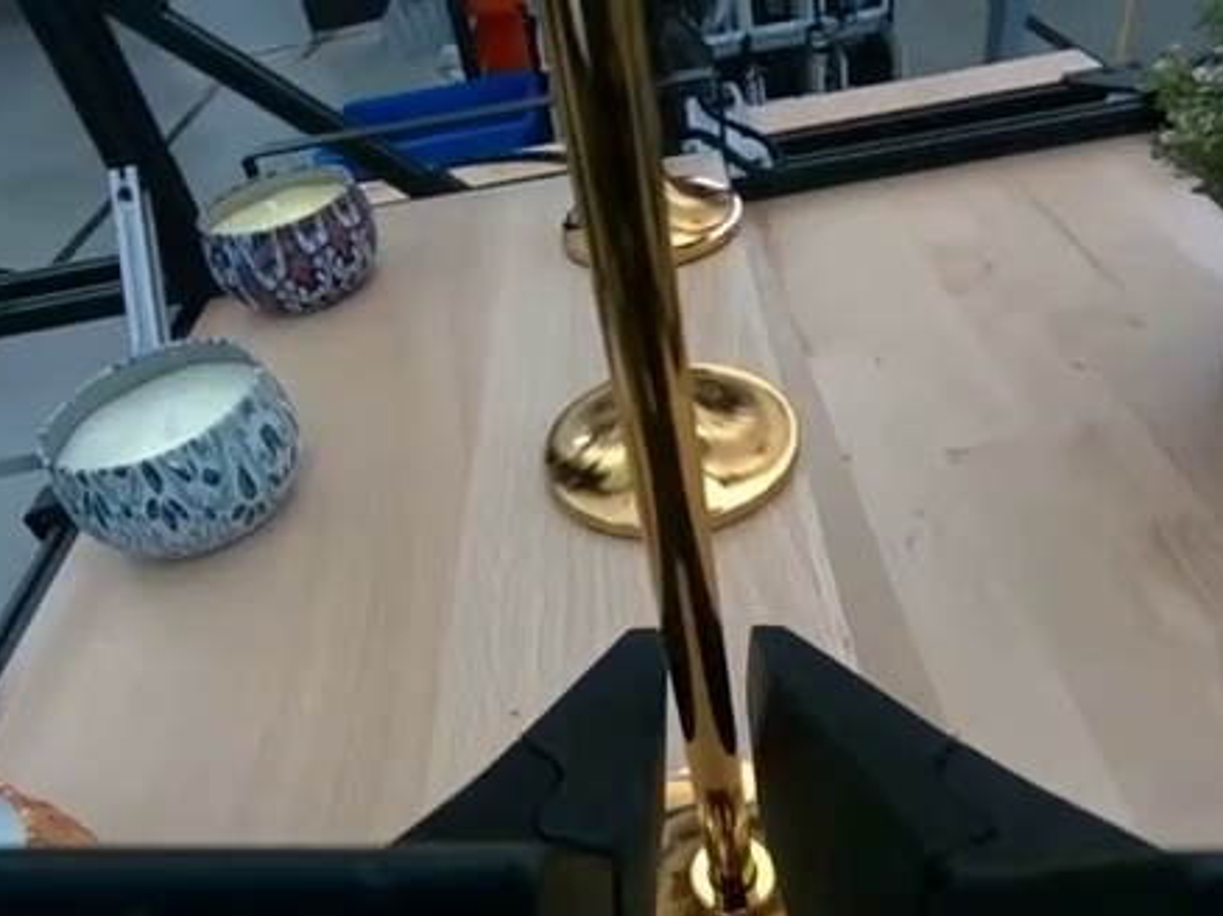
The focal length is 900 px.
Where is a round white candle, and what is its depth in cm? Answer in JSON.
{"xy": [180, 403], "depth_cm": 24.6}
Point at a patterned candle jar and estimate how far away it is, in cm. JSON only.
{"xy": [291, 224], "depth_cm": 31.0}
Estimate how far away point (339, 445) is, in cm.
27.2
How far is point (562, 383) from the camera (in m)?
0.274
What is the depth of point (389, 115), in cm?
247.1
